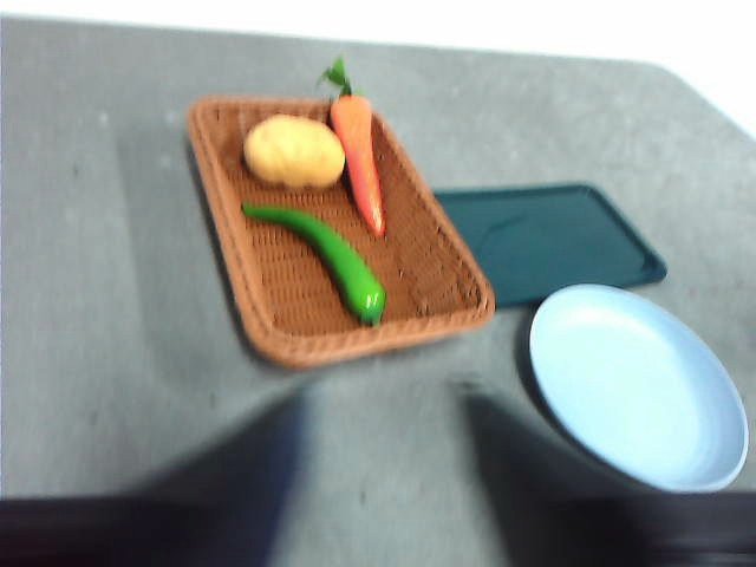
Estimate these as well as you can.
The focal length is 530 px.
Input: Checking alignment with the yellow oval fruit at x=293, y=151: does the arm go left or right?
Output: left
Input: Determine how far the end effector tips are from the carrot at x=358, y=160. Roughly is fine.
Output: 0.41 m
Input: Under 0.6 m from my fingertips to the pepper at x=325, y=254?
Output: yes
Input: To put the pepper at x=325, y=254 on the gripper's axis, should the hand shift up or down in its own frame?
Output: down
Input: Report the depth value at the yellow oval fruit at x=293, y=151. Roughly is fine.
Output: 0.48 m
